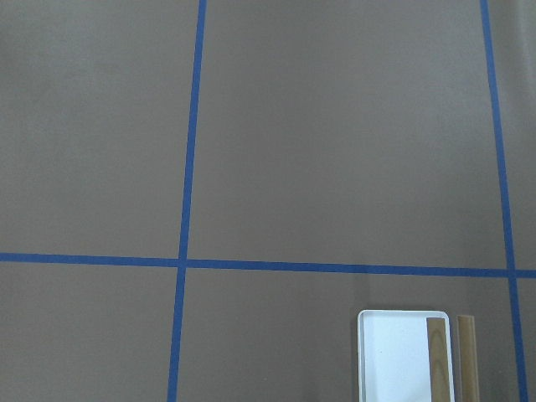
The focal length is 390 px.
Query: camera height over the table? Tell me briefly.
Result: The camera is at 0.475 meters.
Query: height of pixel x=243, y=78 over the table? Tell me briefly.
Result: It's 0.000 meters up.
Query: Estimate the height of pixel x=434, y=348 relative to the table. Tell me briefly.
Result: Its height is 0.135 meters.
